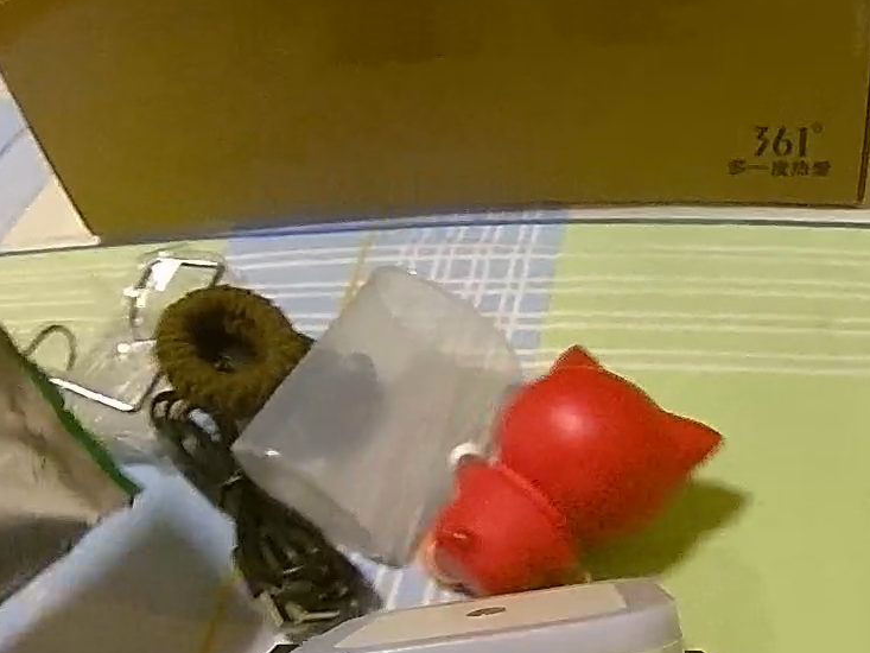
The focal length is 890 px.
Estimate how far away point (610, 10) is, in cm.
25.8
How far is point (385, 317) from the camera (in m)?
0.26
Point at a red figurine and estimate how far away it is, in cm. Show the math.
Location: (588, 462)
Edge pixels: (463, 588), (642, 391)
Span in the image = √((642 - 463)² + (588 - 391)²) = 266 px
Real span ≈ 6.4 cm
Depth = focal length · real span / span in the image = 890 · 6.4 / 266 = 21.4 cm
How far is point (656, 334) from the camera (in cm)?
28.2
